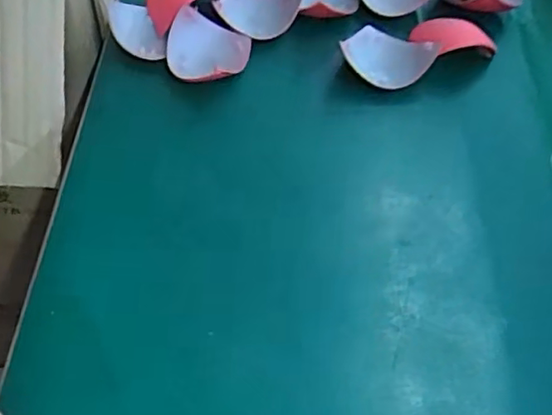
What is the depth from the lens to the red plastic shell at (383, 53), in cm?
42.3
